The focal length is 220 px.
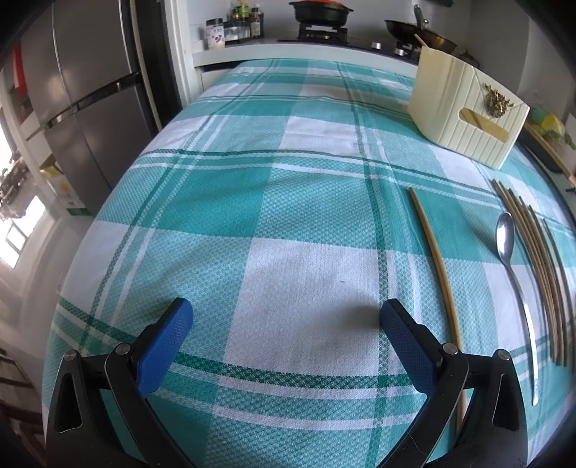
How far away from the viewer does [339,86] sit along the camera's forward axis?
0.338 m

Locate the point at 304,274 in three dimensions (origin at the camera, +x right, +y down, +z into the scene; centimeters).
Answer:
(1.0, 2.0, 12.4)

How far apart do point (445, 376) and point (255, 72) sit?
1.883ft

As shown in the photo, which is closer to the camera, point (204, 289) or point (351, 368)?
point (351, 368)

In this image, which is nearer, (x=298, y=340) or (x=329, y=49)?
(x=298, y=340)

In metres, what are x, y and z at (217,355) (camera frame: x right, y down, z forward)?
(-0.034, 0.058, 0.096)

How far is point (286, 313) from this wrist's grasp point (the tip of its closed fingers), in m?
0.021

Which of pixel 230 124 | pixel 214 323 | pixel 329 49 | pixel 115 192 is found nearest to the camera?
pixel 214 323

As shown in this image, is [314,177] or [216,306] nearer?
[216,306]

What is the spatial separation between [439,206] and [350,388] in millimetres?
161

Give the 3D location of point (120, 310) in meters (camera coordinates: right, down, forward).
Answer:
(-0.102, 0.044, 0.104)

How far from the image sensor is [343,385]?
3.44 inches

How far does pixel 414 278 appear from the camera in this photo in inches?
4.75

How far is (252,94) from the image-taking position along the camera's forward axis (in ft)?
0.984

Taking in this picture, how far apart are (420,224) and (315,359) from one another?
12.3cm

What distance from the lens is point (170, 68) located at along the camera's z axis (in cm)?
44.1

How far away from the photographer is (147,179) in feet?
0.573

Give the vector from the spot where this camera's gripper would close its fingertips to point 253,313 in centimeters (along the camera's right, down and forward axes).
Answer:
(-1.6, 0.4, -2.1)

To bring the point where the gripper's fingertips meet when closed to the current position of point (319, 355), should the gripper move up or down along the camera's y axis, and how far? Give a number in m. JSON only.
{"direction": "down", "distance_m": 0.022}

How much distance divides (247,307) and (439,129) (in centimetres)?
29.6

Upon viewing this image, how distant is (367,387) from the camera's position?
0.282 feet

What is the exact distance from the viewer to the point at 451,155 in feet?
0.705

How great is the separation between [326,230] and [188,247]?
8.9 cm

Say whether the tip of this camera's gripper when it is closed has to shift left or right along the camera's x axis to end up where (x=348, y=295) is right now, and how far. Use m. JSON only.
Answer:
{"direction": "right", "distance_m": 0.034}

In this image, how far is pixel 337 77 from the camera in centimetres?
38.4

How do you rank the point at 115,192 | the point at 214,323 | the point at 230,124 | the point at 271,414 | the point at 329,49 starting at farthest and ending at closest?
the point at 329,49 → the point at 230,124 → the point at 115,192 → the point at 214,323 → the point at 271,414

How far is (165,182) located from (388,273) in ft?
0.617
